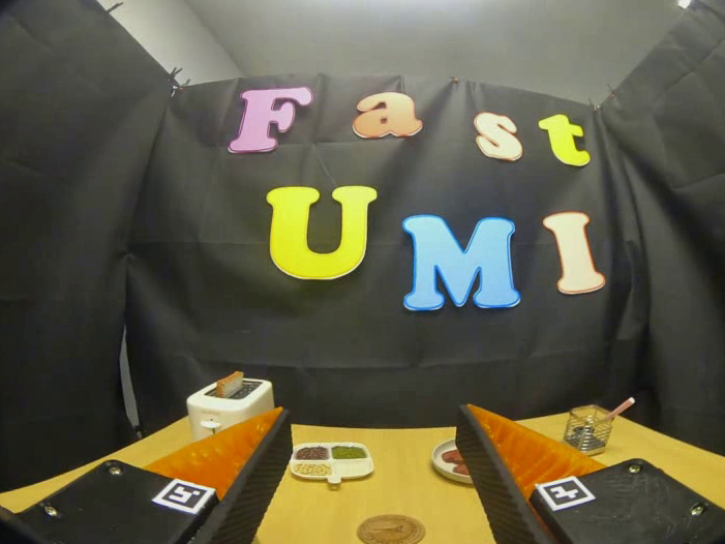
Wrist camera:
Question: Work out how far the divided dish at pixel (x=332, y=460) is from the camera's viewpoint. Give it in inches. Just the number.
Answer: 21.9

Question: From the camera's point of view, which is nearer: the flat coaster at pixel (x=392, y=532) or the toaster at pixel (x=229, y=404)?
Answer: flat coaster

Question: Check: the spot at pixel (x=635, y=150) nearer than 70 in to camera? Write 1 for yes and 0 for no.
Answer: 1

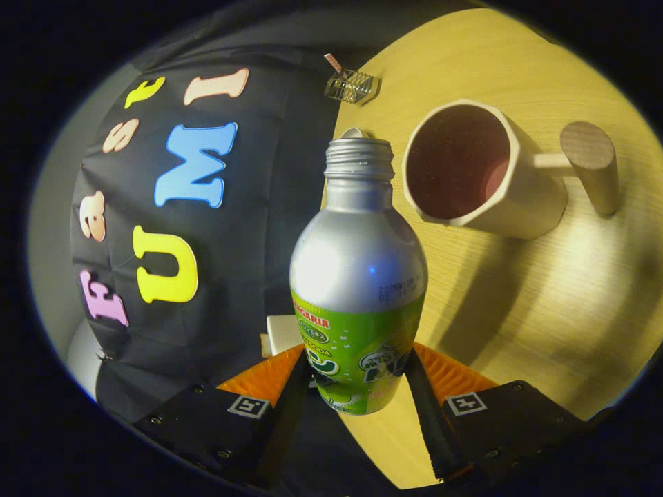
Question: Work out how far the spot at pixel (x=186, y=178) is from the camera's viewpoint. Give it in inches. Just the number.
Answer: 24.5

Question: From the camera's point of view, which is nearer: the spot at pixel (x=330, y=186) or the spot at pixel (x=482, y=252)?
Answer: spot at pixel (x=330, y=186)

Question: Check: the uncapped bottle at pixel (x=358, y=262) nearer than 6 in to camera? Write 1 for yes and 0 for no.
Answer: 1

